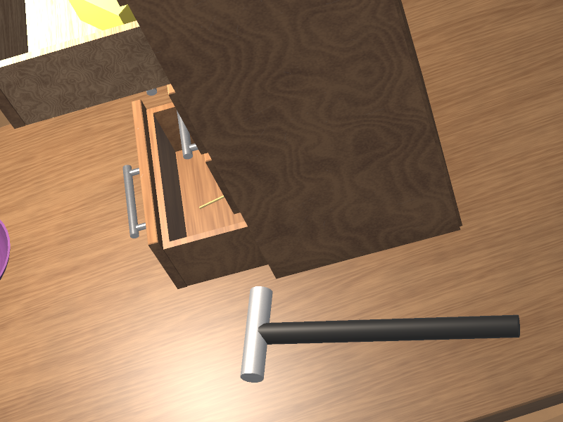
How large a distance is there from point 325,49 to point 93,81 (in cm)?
22.3

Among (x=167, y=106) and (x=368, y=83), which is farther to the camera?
(x=167, y=106)

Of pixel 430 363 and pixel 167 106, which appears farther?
pixel 167 106

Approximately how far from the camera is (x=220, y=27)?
128.2cm

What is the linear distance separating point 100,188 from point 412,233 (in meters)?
0.42

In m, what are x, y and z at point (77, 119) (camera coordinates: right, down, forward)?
(-0.272, -0.121, 1.869)

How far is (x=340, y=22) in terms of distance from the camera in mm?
1300

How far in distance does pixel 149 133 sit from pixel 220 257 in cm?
18.2

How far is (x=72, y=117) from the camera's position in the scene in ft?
6.15

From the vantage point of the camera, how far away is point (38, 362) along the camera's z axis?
5.539ft

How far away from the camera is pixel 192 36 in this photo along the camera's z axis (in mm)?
1286

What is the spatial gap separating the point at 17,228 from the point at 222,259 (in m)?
0.32

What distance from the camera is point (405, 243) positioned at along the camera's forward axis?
1642 mm

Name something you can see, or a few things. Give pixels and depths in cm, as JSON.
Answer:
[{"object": "hammer", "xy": [356, 331], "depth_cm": 157.4}]

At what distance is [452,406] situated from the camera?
1525 millimetres

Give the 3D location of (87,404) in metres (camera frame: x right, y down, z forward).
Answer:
(-0.227, 0.226, 1.642)

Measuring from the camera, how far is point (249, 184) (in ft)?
4.91
